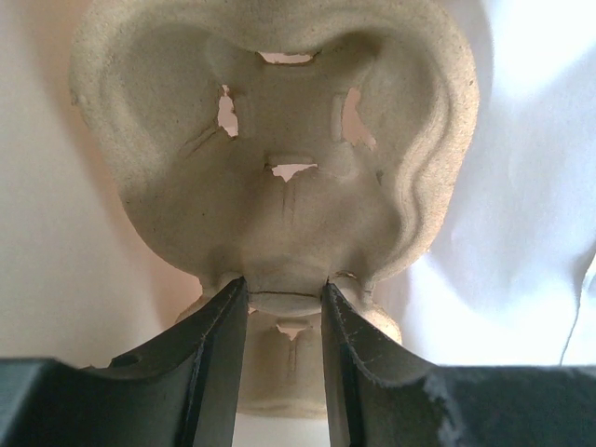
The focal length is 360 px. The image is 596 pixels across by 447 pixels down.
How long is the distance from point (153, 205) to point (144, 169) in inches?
0.54

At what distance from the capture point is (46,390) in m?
0.035

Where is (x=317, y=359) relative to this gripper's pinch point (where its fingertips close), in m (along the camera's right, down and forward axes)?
(0.014, 0.031, 0.003)

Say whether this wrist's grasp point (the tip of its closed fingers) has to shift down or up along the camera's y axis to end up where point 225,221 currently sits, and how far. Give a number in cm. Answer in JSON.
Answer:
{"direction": "up", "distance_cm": 2.6}

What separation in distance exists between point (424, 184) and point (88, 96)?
10.4 cm

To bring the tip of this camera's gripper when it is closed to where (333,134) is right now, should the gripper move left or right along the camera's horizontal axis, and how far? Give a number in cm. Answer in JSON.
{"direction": "right", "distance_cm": 1.9}

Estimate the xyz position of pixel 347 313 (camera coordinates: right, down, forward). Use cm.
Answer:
(1.2, 2.4, 10.2)

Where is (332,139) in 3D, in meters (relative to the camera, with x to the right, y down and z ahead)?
(0.011, -0.033, 0.138)

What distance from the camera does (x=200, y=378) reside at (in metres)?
0.076

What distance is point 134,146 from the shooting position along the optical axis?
0.113 m

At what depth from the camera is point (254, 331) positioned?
0.505 ft

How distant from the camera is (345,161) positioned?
0.142 meters

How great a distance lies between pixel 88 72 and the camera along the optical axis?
9.6 cm

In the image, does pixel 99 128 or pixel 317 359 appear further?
pixel 317 359

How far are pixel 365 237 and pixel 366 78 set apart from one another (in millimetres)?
57

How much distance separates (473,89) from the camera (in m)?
0.102

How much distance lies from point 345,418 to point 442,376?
4.7 cm

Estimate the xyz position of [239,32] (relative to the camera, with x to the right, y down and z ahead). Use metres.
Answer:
(-0.017, -0.053, 0.098)

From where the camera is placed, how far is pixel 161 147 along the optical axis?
11.8cm

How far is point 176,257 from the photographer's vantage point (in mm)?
137

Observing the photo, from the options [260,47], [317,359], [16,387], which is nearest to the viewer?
[16,387]

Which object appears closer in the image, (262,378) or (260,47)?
(260,47)

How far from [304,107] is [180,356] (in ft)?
0.312

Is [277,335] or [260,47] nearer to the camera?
[260,47]

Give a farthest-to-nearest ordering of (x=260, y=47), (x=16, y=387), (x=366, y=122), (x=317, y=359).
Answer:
(x=317, y=359) > (x=366, y=122) > (x=260, y=47) > (x=16, y=387)

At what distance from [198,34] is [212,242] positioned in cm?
7.2

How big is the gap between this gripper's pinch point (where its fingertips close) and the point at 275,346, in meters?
0.027
